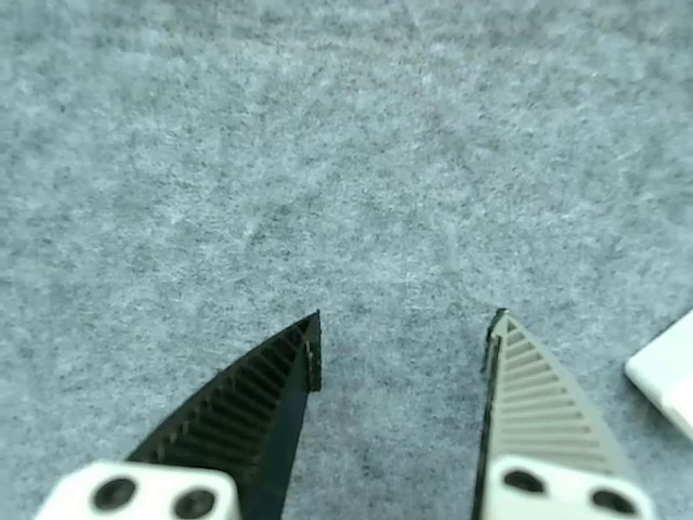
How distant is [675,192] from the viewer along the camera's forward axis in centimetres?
12.6

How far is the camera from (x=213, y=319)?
0.137 metres

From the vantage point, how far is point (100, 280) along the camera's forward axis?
0.133 m

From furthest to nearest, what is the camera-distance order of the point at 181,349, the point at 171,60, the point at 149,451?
the point at 181,349, the point at 171,60, the point at 149,451

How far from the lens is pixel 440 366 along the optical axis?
141 millimetres

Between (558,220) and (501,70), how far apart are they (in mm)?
41

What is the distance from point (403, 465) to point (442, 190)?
0.086 metres

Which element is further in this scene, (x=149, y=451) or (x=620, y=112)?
(x=620, y=112)

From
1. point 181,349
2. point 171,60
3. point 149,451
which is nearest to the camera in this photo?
point 149,451

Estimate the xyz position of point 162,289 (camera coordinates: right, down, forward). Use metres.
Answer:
(-0.050, 0.008, 0.134)

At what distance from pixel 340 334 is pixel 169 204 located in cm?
5.8

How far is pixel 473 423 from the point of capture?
147 millimetres

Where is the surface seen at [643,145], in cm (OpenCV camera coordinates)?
(7.4, -2.8, 12.2)

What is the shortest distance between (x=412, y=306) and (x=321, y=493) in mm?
69

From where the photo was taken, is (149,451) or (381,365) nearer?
(149,451)

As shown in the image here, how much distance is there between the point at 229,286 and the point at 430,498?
0.093m

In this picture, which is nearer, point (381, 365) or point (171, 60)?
point (171, 60)

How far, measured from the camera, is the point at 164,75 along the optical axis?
0.118m

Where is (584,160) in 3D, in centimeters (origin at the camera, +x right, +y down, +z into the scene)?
(6.0, -2.5, 12.4)

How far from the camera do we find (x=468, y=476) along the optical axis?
0.153 m

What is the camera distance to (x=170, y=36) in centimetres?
11.5

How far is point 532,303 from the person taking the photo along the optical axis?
135 mm

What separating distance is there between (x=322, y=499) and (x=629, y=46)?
152 millimetres
